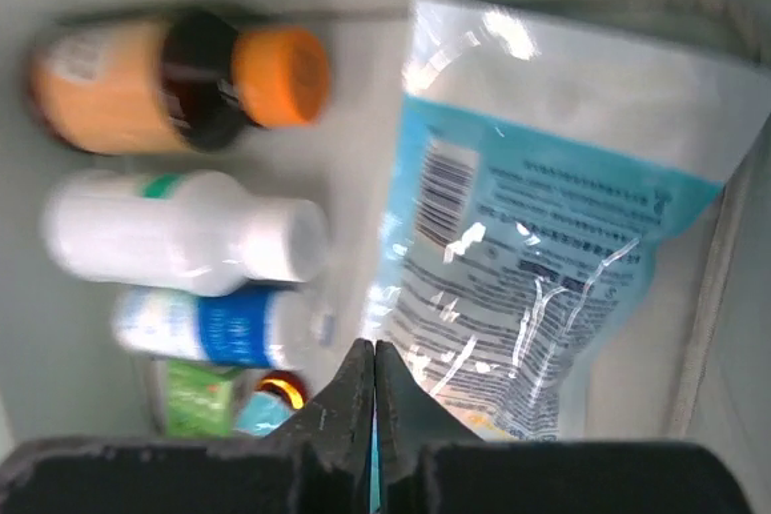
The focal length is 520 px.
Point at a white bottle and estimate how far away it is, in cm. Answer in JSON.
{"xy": [192, 233], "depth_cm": 17.6}
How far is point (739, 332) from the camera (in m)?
0.14
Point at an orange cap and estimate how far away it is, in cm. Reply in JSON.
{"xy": [280, 67], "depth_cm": 14.9}
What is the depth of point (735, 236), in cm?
14.7
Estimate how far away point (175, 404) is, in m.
0.24
